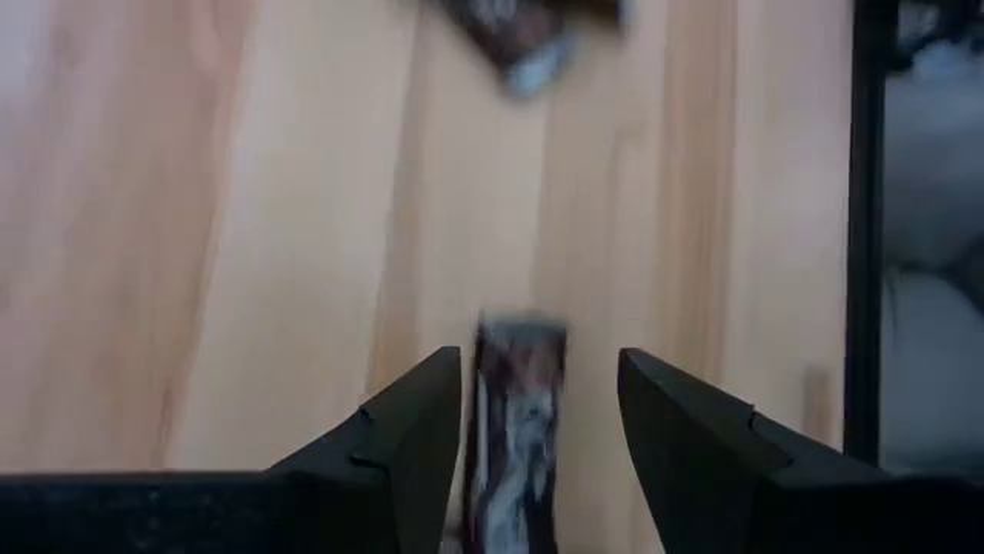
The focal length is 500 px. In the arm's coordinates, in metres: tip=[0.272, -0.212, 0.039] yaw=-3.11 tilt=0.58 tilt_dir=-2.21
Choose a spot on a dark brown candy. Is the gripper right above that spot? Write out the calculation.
Dark brown candy: pixel (515, 431)
Spot straight below the gripper: (488, 360)
Offset right in the picture ~ 0.007 m
Offset up in the picture ~ -0.019 m
Picture right, in the arm's axes = (cos(yaw), sin(yaw)) = (cos(-3.11), sin(-3.11)) = (-1.000, -0.032)
Picture up, in the arm's axes = (-sin(yaw), cos(yaw)) = (0.032, -1.000)
Move = offset right * picture right + offset up * picture up = 0.007 * (-1.000, -0.032) + (-0.019) * (0.032, -1.000) = (-0.008, 0.019) m
New position = tip + move = (0.272, -0.212) + (-0.008, 0.019) = (0.264, -0.193) m
Distance to move = sqrt((-0.008)**2 + 0.019**2) = 0.021 m
Lined up (within 0.02 m)? 0.021 >= 0.02, so no
